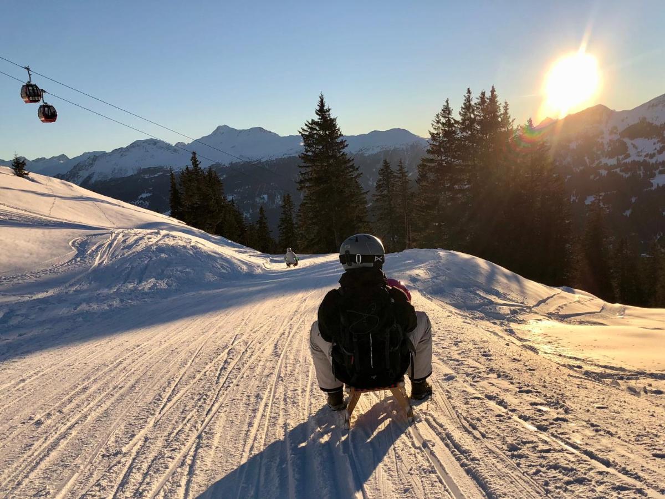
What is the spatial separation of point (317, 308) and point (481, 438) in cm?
581

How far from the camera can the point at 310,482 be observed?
8.39 ft

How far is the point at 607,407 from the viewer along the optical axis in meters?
3.28

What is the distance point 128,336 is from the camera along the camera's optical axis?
22.0 feet

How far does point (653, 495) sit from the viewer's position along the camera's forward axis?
83.3 inches

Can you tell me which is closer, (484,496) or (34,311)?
(484,496)

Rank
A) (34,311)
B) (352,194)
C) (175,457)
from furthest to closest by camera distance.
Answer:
(352,194) > (34,311) > (175,457)

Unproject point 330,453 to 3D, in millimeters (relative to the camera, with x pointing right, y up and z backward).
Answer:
(-20, -1640, -2883)

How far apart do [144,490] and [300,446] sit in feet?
3.82

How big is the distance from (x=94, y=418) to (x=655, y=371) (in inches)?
248

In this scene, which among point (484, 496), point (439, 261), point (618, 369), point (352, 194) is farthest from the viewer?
point (352, 194)

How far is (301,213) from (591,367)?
35644 mm

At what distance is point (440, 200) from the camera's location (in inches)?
1405

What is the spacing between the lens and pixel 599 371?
4.36 metres

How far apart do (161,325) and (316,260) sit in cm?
1526

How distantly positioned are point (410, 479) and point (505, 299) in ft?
26.4

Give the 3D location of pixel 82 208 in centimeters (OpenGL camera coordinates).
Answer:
(-1316, 215, -1892)

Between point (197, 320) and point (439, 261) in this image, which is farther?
point (439, 261)

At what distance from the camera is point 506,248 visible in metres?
33.1

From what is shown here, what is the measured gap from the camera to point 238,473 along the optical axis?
269 centimetres

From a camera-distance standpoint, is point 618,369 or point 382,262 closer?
point 382,262

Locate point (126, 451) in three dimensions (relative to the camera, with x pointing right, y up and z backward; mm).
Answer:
(-1749, -1711, -3049)

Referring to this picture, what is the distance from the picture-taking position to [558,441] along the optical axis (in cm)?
277
